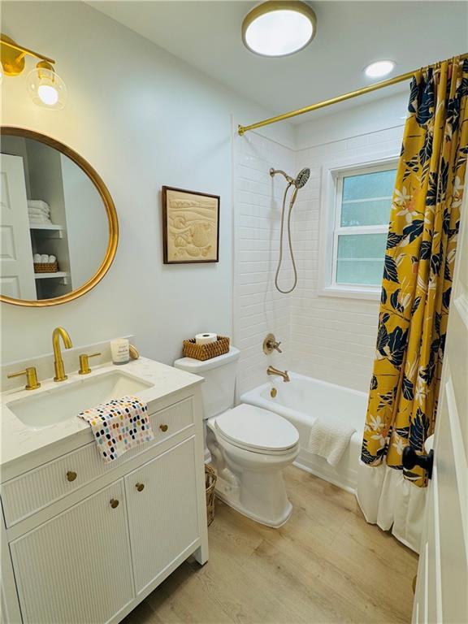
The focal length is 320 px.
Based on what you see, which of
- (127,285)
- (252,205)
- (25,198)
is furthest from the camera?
(252,205)

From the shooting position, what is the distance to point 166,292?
1851 mm

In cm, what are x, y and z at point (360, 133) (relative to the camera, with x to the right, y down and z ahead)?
(93, -132, 233)

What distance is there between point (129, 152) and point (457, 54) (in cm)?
183

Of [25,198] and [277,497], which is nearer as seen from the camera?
[25,198]

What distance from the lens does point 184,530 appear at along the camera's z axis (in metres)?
1.39

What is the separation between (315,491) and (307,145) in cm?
259

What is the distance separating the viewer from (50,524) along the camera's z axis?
0.96 metres

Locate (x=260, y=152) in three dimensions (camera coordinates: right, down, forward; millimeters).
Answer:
(196, -1187, 2344)

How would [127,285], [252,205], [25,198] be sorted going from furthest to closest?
[252,205] → [127,285] → [25,198]

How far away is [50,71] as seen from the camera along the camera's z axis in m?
1.16

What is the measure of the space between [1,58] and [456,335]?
1.67 meters

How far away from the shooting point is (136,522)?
3.92 feet

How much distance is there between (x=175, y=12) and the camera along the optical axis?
1.41 m

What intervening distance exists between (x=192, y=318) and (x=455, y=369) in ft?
5.31

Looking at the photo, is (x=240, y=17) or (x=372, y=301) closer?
(x=240, y=17)

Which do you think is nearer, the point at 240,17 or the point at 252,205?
the point at 240,17

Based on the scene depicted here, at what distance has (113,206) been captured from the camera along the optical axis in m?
1.54

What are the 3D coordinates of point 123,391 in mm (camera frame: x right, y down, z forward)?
(-506, 364, 1448)

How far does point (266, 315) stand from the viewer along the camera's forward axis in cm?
263

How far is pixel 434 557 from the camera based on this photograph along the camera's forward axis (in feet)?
1.92

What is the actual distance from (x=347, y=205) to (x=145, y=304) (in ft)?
6.14

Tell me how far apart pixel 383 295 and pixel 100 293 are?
1423mm
